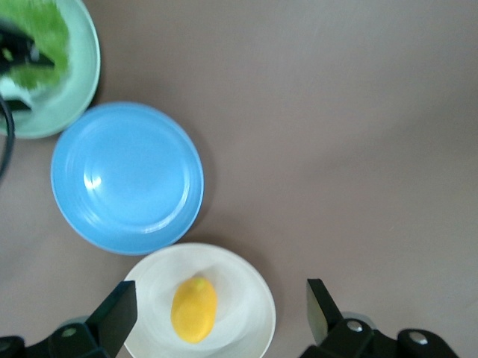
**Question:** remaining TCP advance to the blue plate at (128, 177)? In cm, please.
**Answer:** Looks like 23.0 centimetres.

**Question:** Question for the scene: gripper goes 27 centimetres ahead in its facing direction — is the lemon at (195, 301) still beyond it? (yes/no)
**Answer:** no

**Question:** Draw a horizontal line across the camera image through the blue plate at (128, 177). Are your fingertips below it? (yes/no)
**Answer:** Yes.

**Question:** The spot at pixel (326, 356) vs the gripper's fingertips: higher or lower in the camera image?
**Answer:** The spot at pixel (326, 356) is lower in the camera image.

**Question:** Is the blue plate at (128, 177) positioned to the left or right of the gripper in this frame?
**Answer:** From what I can see, left.

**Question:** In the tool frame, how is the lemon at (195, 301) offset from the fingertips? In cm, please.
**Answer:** Go 4.5 centimetres left, 11.5 centimetres down and 18.5 centimetres forward.

